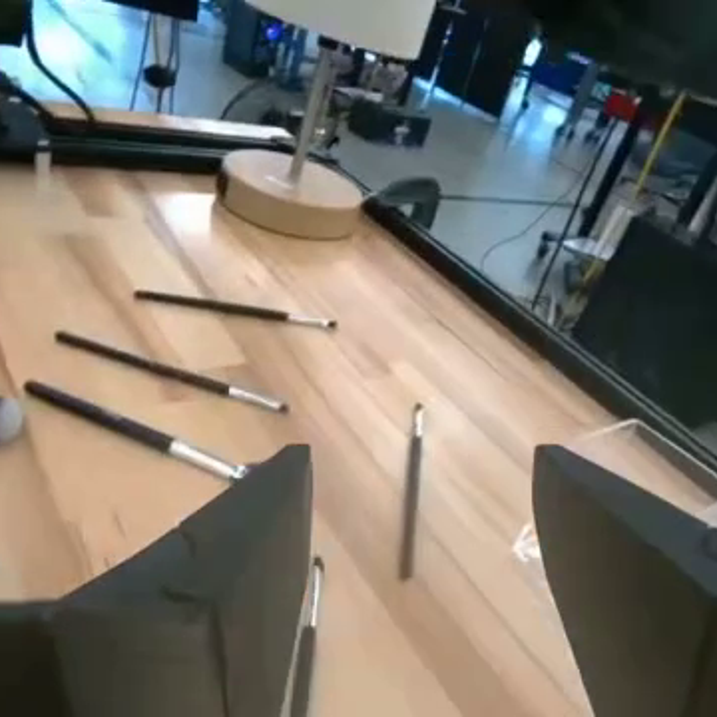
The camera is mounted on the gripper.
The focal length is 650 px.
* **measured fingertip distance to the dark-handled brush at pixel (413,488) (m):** 0.255
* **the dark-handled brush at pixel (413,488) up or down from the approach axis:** down
